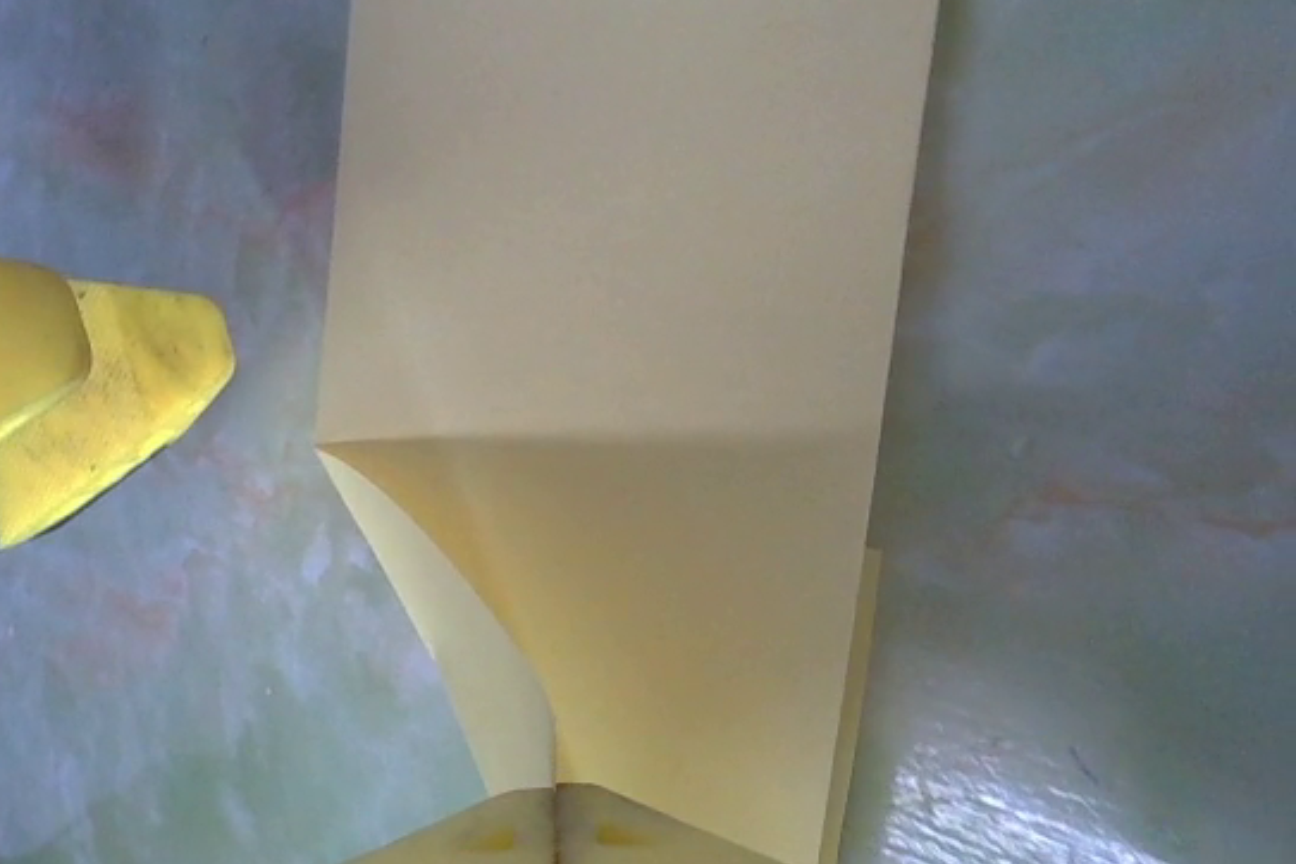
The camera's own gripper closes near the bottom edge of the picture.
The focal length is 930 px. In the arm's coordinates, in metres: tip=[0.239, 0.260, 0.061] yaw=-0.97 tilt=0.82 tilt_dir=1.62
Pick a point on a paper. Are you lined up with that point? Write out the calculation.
Paper: pixel (631, 127)
Spot straight below the gripper: (786, 717)
Error right in the image ≈ -0.022 m
Error up in the image ≈ 0.084 m
Image right, in the arm's axes = (cos(yaw), sin(yaw)) = (cos(-0.97), sin(-0.97)) = (0.565, -0.825)
Image up, in the arm's axes = (-sin(yaw), cos(yaw)) = (0.825, 0.565)
Move = error right * image right + error up * image up = -0.022 * (0.565, -0.825) + 0.084 * (0.825, 0.565) = (0.057, 0.066) m
New position = tip + move = (0.239, 0.260) + (0.057, 0.066) = (0.296, 0.326) m
Distance to move = sqrt(0.057^2 + 0.066^2) = 0.087 m
Lined up (within 0.02 m)? 0.087 >= 0.02, so no
